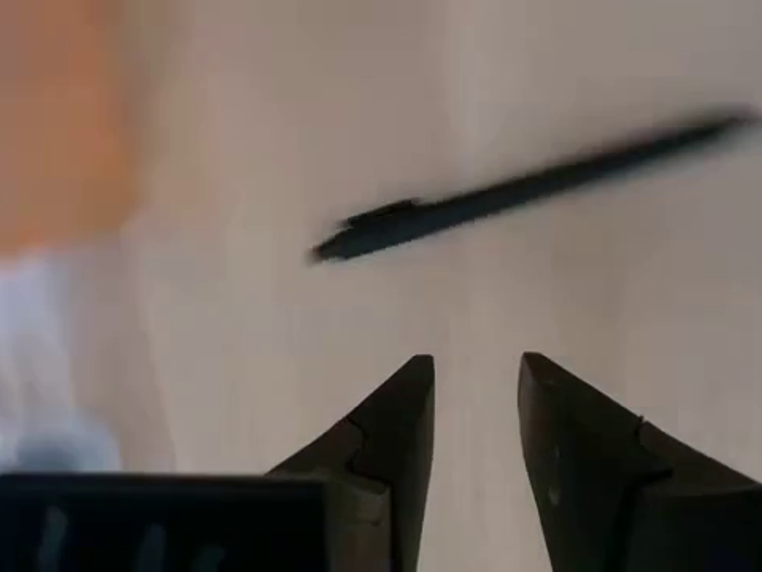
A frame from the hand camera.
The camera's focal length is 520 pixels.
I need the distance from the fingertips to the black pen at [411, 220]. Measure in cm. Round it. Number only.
8
